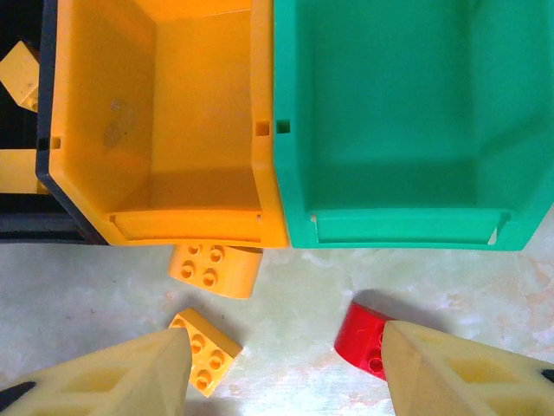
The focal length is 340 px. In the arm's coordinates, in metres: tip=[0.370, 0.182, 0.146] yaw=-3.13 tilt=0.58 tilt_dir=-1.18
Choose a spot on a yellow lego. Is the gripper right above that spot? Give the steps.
Yellow lego: at (20, 65)
Going straight down, the gripper lands at: (332, 282)
Error right in the image ≈ -0.215 m
Error up in the image ≈ 0.161 m
Image right, in the arm's axes = (cos(yaw), sin(yaw)) = (cos(-3.13), sin(-3.13)) = (-1.000, -0.012)
Image up, in the arm's axes = (-sin(yaw), cos(yaw)) = (0.012, -1.000)
Move = error right × image right + error up × image up = -0.215 × (-1.000, -0.012) + 0.161 × (0.012, -1.000) = (0.217, -0.158) m
Goal = tip + move = (0.370, 0.182) + (0.217, -0.158) = (0.587, 0.024) m
Distance to move = √(0.217² + (-0.158)²) = 0.268 m
Lined up (within 0.02 m)? 0.268 ≥ 0.02, so no
